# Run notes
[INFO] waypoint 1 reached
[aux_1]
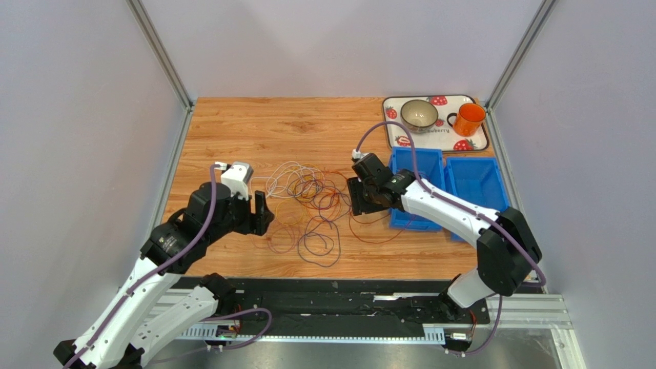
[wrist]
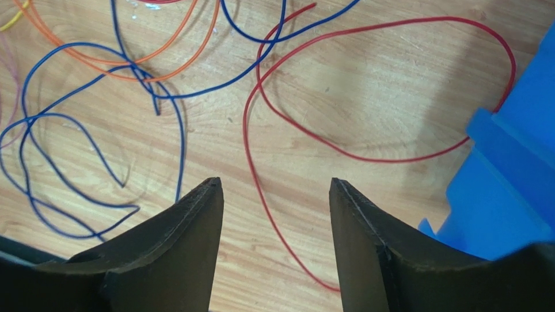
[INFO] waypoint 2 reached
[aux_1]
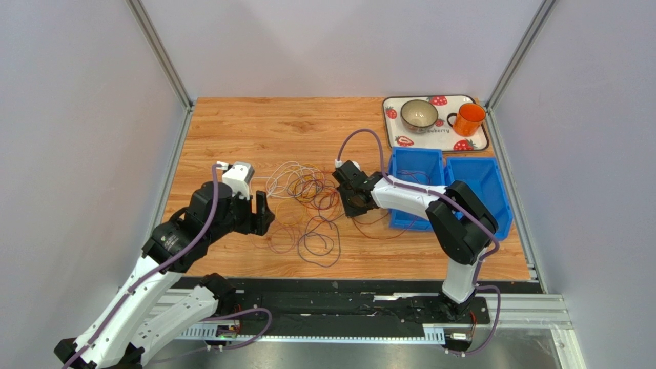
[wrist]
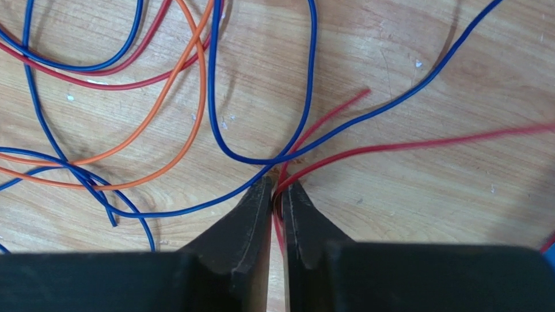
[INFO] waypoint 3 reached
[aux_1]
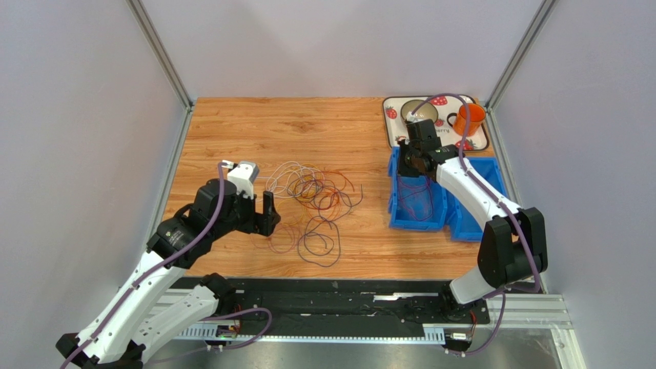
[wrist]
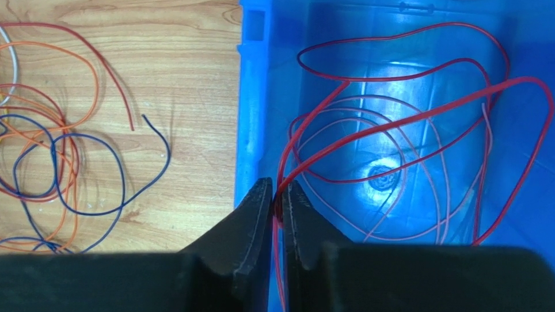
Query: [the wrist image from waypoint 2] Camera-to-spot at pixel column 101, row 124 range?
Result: About 14.4 centimeters
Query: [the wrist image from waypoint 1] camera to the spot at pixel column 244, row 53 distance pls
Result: About 21.3 centimeters
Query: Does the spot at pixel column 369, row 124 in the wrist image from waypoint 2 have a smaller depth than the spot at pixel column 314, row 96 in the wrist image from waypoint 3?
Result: Yes
